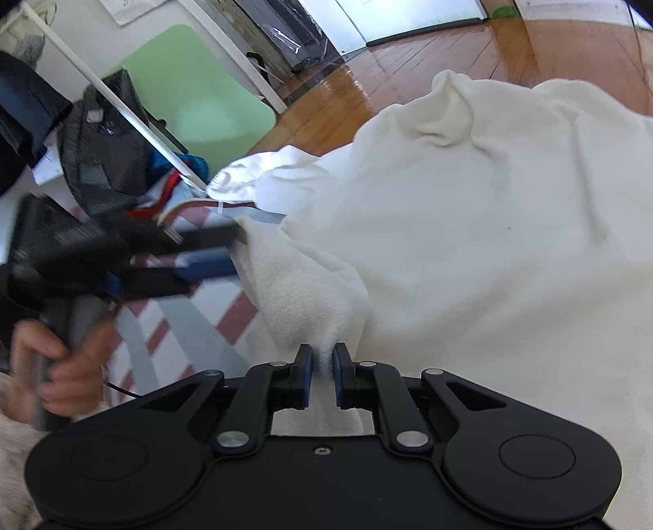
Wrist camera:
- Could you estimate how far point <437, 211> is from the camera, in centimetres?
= 27.0
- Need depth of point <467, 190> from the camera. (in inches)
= 10.3
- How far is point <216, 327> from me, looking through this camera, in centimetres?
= 39.1
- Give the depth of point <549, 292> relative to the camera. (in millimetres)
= 160
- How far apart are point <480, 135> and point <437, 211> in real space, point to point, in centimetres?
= 12.6
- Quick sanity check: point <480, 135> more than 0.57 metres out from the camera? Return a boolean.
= False
